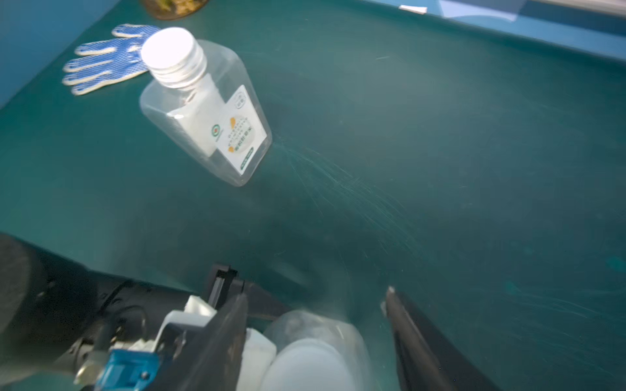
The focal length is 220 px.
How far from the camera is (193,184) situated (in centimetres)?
30.7

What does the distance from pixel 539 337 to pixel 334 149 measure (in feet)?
0.951

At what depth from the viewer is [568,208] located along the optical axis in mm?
265

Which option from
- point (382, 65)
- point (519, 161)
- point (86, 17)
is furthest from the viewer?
point (86, 17)

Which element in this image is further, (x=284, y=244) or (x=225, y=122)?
(x=284, y=244)

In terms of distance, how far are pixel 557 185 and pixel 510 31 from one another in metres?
0.273

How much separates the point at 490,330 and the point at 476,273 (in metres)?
0.051

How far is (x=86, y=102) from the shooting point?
38.1 cm

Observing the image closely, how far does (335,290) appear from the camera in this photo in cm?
24.8

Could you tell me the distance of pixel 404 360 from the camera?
0.282ft

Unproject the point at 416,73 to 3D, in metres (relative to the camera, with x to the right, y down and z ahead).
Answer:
(0.168, -0.168, 0.359)

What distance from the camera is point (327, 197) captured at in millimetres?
289

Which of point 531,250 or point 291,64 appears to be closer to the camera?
point 531,250

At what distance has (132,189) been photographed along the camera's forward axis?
31.0 cm

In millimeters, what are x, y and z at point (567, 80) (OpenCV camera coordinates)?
(389, -146, 335)

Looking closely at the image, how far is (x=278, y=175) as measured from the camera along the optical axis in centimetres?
30.5

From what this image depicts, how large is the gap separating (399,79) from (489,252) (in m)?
0.261
